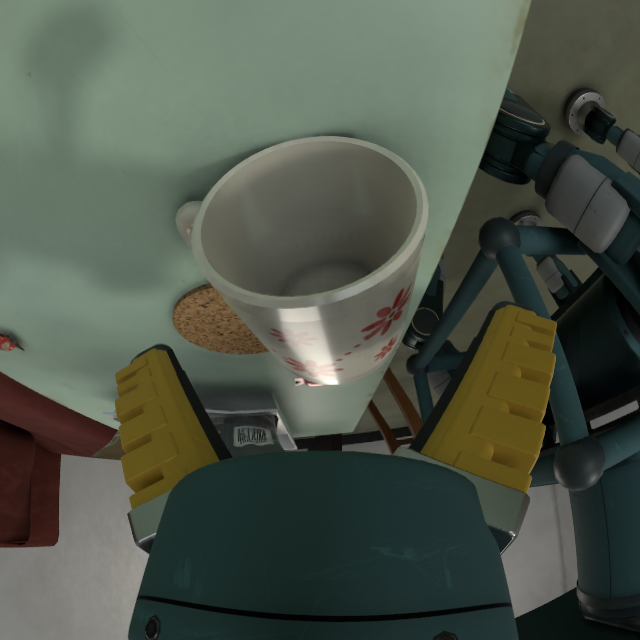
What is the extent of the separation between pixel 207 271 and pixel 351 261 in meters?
0.103

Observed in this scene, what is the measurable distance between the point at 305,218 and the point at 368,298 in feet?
0.265

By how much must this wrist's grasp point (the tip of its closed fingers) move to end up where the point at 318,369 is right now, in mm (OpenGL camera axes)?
(-4, -6, -15)

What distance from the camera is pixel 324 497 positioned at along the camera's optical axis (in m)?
0.038

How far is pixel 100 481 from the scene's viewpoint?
57.00 inches

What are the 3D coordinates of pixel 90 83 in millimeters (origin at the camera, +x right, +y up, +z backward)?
(-83, 86, -78)

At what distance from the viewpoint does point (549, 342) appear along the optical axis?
0.078 metres

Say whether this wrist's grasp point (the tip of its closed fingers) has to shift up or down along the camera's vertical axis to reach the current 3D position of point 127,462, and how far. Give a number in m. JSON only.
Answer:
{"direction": "down", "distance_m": 0.021}

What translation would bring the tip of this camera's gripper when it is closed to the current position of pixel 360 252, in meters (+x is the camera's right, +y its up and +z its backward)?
(0.018, 0.049, -0.053)

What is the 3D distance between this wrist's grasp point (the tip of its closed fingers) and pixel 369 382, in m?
0.293

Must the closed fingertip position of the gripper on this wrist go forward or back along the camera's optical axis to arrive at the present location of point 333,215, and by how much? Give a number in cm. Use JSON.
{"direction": "forward", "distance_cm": 3.5}

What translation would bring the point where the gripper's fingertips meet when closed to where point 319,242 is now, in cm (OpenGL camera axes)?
(-0.4, 5.4, -5.2)

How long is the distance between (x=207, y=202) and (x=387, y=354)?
99mm

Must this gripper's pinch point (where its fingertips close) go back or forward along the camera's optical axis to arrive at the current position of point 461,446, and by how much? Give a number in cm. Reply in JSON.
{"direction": "back", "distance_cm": 5.9}

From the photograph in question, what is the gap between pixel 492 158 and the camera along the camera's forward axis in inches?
9.10

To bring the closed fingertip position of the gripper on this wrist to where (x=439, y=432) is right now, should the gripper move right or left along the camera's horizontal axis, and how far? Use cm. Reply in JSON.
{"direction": "right", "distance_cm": 2.2}

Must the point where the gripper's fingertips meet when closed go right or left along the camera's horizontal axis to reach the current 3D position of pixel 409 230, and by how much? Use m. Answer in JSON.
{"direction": "right", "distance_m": 0.029}

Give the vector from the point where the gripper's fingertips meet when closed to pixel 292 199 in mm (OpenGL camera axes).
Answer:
(-16, 68, -24)

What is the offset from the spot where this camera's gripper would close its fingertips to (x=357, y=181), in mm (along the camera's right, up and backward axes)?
(12, 71, -11)

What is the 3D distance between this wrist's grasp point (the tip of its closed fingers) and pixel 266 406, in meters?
0.271
